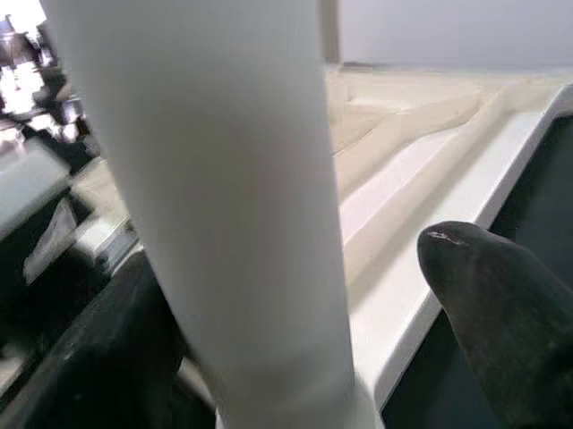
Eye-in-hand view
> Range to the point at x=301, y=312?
6.0cm
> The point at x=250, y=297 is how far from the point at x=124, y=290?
2.5cm
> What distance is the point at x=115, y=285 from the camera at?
6.9cm
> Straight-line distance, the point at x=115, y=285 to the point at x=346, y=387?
5.2cm
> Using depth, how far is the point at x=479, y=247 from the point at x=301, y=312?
4.2cm
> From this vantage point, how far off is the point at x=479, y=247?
7.5cm
